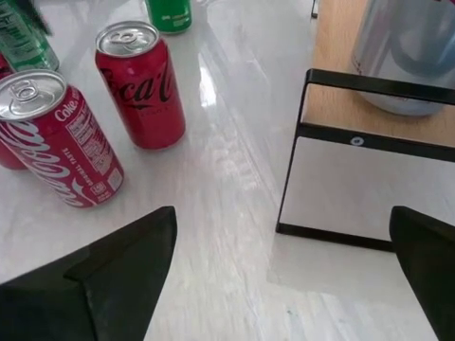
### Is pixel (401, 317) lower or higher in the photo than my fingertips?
lower

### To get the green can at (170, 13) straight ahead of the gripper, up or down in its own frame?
up

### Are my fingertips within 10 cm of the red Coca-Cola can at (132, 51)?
nope

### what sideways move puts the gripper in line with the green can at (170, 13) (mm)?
left by 143 mm

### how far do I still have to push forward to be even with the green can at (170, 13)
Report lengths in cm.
approximately 40.6 cm

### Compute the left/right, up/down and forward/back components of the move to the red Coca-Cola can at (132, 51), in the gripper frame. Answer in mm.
left by 118 mm, up by 59 mm, forward by 178 mm

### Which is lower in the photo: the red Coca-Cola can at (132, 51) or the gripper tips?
the gripper tips

